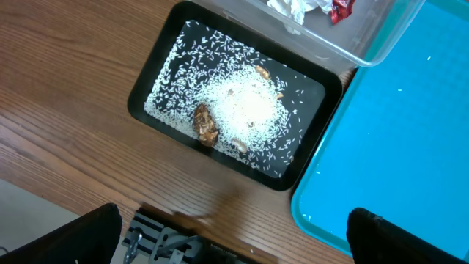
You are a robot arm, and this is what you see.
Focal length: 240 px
Query: Which way to the black tray seen at (187, 11) from the tool tip, left or right?
Result: left
Query: Which way to the teal tray seen at (388, 168) from the tool tip, left or right?
Result: right
Query: Compute the distance along the gripper's forward axis from the finger tips to the teal tray seen at (388, 168). [mm] Digits only.
Result: 238
